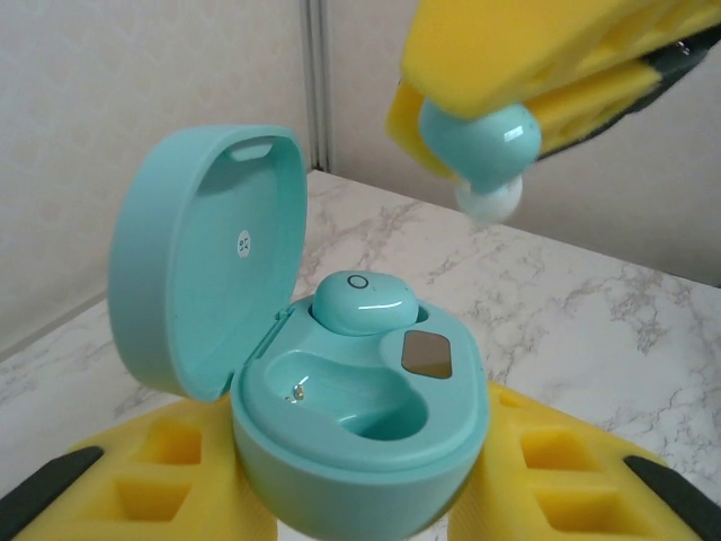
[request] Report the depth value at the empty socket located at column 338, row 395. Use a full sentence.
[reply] Judging by eye, the empty socket located at column 338, row 395 is 7.4 centimeters from the camera.
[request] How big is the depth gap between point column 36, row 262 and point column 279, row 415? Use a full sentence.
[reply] The additional distance from the camera to point column 36, row 262, beyond point column 279, row 415, is 45.5 centimeters.
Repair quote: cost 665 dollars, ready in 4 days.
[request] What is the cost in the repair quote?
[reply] 665 dollars
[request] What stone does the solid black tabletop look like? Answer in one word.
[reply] White-marble
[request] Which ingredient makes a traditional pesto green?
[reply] Basil
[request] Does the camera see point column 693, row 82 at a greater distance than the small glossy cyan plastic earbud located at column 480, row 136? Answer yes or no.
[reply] Yes.
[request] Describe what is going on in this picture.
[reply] Yellow gripper fingers hold an open teal charging case above a white marble-patterned surface. One earbud sits in the case and the other slot is empty. Another yellow gripper at the top right holds a matching earbud near the case.
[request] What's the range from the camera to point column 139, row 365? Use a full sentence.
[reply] Seen from the camera, point column 139, row 365 lies at a depth of 6.3 centimeters.
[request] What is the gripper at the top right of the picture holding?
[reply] A teal earbud with a white tip
